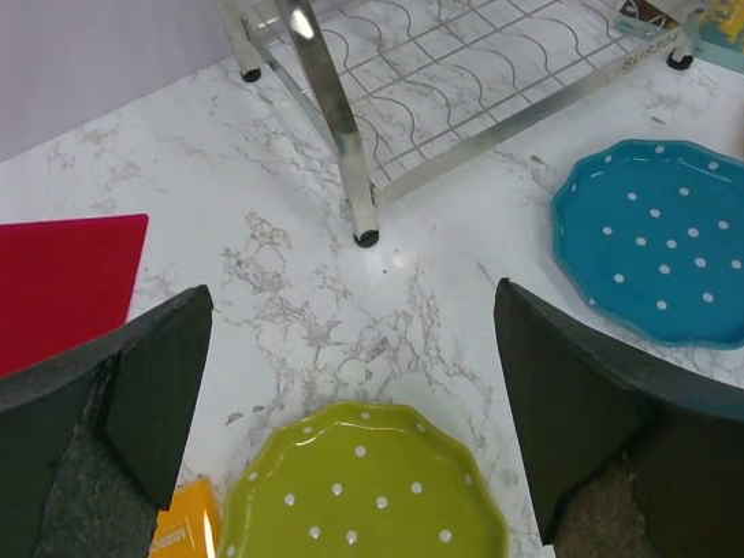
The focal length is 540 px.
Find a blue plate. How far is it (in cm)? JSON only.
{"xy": [672, 229], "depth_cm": 45.0}
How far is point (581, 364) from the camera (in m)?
0.091
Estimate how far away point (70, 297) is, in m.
0.494
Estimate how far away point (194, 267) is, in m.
0.497
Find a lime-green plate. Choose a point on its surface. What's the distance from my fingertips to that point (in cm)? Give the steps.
Where the fingertips would meet: pixel (350, 299), depth ≈ 14.9 cm
Lime-green plate: pixel (359, 482), depth ≈ 38.1 cm
Ahead = object depth - fingertip depth = 38.1 - 14.9 = 23.2 cm
Right of the fingertips ≈ 0.4 cm
Down from the fingertips ≈ 16.0 cm
Straight-line distance = √(ahead² + right² + down²) = √(23.2² + 0.4² + 16.0²) = 28.2 cm
